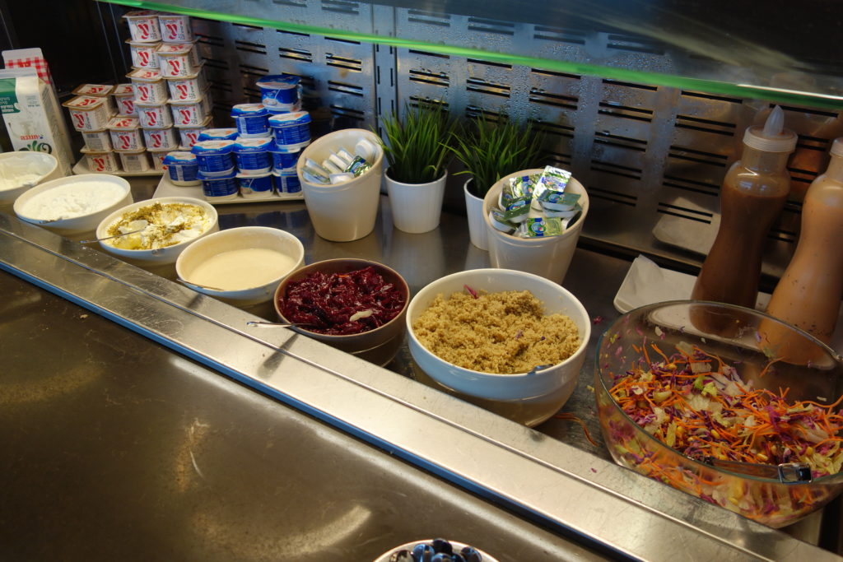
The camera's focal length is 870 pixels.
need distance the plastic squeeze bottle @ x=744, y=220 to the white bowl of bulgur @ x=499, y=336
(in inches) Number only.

13.1

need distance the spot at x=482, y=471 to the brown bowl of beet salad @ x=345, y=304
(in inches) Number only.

12.9

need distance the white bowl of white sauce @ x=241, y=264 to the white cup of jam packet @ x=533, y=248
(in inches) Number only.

16.7

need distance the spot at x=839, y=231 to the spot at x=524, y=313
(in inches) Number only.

14.8

